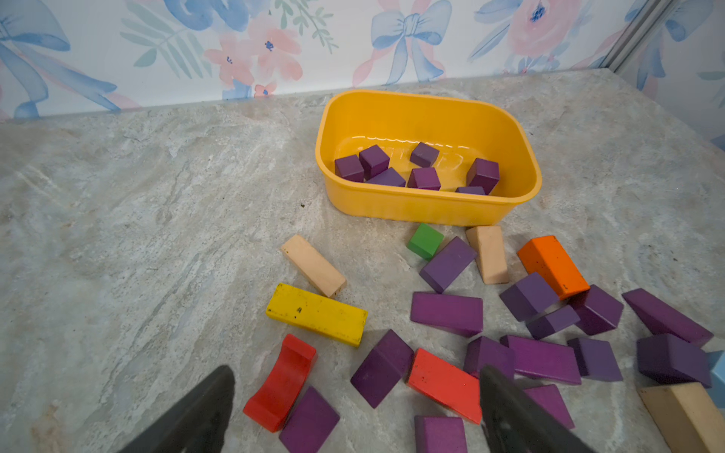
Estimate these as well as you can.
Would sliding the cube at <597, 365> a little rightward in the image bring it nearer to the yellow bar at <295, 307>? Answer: no
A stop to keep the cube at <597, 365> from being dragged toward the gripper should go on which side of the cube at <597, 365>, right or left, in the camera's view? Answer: left
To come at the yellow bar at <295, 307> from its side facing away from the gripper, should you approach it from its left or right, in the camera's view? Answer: left
